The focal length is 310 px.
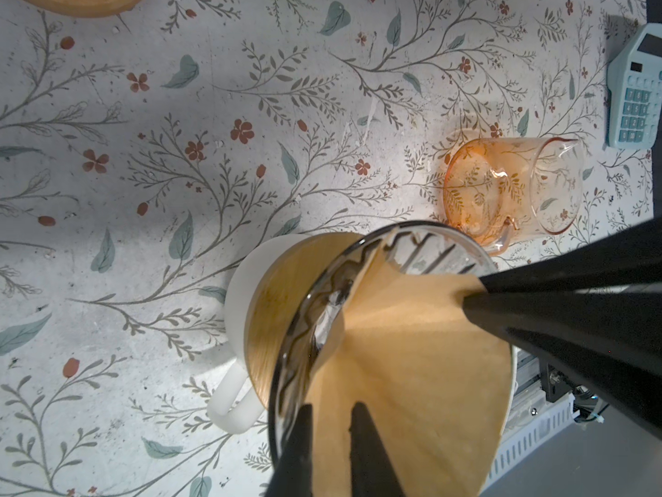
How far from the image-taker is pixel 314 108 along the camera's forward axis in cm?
25.3

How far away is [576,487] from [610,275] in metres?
0.56

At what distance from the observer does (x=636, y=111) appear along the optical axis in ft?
1.44

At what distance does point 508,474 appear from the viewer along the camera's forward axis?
38.7 cm

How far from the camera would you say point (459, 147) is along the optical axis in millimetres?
325

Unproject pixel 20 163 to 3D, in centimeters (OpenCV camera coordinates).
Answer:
(-17.8, -4.6, 17.8)

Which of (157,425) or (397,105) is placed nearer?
(157,425)

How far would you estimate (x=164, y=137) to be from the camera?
8.19 inches

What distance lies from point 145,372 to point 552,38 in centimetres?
53.9

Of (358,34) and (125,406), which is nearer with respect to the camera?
(125,406)

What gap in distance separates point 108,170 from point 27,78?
0.195 feet

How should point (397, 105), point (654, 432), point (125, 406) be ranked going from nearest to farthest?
point (654, 432) < point (125, 406) < point (397, 105)

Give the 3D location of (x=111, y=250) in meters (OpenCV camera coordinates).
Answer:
(-0.140, 0.001, 0.199)

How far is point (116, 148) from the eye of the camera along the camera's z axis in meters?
0.20

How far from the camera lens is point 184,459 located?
0.740ft

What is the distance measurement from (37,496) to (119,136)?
211 millimetres

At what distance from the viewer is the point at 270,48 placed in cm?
23.4

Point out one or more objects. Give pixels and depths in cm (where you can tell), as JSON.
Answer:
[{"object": "white mug", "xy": [235, 312], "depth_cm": 22.2}, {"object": "glass dripper", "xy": [289, 346]}]
